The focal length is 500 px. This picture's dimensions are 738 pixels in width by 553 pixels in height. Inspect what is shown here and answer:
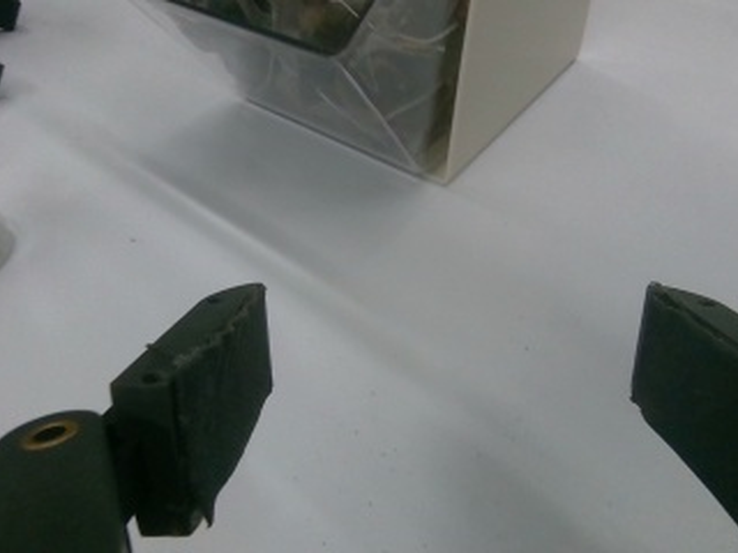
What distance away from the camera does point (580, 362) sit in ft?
0.508

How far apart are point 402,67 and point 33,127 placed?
0.709ft

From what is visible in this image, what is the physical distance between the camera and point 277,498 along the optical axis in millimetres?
141

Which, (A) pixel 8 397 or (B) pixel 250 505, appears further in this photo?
(A) pixel 8 397

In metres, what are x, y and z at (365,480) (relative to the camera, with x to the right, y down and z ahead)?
(-0.001, 0.057, 0.141)

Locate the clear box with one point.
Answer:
(402,79)

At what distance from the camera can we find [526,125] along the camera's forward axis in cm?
23.1

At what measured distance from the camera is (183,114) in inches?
10.52

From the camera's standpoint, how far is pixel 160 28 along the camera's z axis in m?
0.332

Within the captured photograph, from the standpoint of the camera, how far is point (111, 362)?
17.6 cm

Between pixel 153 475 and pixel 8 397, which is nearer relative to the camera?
pixel 153 475

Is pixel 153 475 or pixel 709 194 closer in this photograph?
pixel 153 475

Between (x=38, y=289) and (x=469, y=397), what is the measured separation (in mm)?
169

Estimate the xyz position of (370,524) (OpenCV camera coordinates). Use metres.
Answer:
(0.001, 0.066, 0.134)

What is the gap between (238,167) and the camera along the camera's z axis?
235mm

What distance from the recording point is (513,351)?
160 millimetres

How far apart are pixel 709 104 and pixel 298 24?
0.193 metres

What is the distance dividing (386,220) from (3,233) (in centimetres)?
15.9
